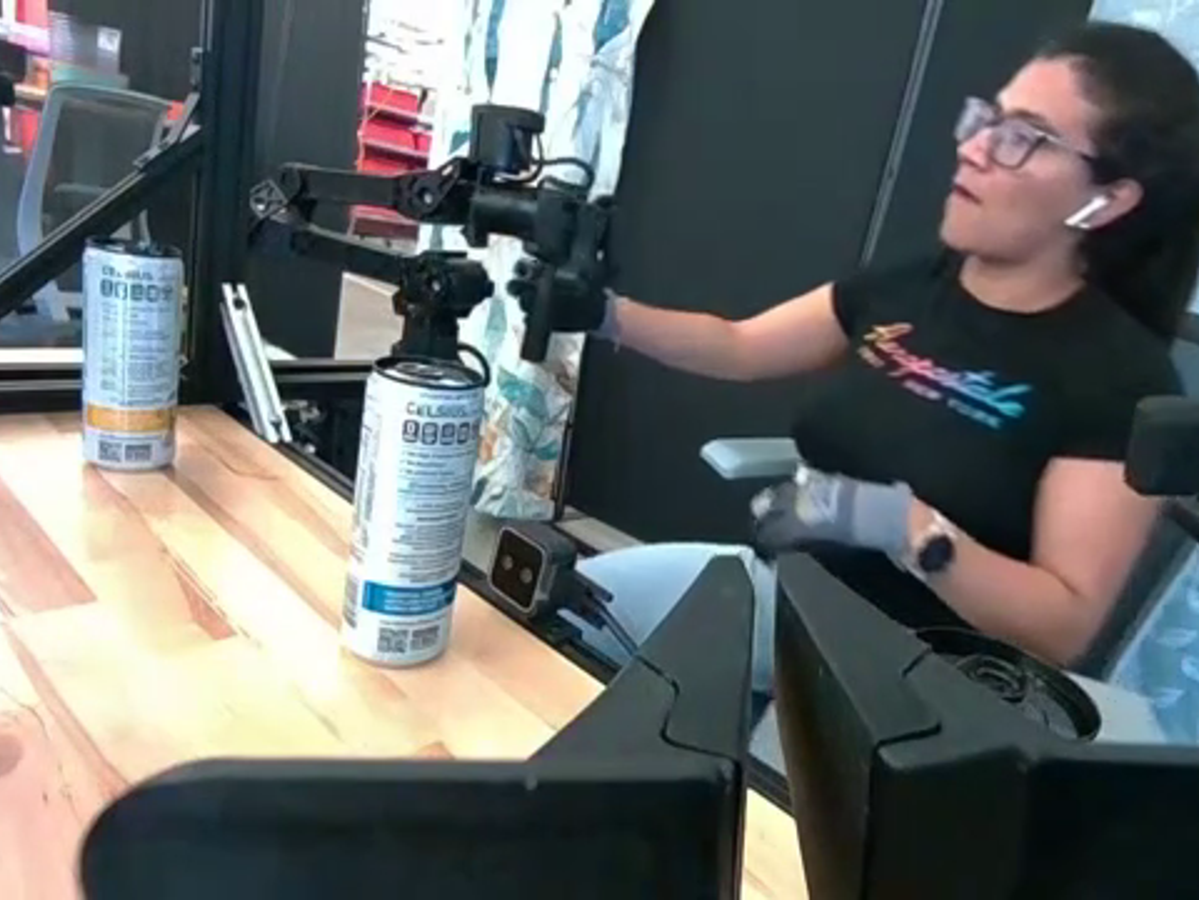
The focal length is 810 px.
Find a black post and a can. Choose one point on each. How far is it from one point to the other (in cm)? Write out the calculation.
Black post: at (231, 91), depth ≈ 63.8 cm
Can: at (131, 266), depth ≈ 53.6 cm
Offset across the image ≈ 16.4 cm
Depth offset = 63.8 - 53.6 = 10.2 cm
Total distance = √(offset across the image² + depth offset²) = √(16.4² + 10.2²) = 19.3 cm
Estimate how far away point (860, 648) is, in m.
0.076
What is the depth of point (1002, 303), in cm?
72.6
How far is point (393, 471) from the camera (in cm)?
40.1
